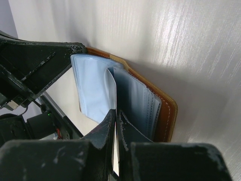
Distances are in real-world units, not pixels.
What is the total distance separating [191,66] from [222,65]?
0.02m

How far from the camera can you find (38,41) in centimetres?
33.4

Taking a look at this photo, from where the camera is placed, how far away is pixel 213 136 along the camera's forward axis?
0.10m

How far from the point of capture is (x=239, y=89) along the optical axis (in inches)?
3.22

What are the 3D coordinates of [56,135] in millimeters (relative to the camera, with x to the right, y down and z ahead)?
(-179, 124, 412)

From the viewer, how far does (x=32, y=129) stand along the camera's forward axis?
35.6 cm

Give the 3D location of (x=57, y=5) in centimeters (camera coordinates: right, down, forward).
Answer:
(-9.1, -12.6, 21.2)

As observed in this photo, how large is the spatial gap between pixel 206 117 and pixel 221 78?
2.9 cm

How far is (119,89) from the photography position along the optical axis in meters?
0.15

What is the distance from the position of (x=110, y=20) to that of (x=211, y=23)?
0.09 meters

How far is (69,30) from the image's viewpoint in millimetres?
208

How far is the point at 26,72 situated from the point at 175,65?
0.16 meters

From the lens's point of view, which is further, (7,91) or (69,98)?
(69,98)

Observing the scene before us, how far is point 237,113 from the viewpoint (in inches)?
3.38

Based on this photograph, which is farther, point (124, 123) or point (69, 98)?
point (69, 98)

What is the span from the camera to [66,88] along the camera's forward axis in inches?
11.42
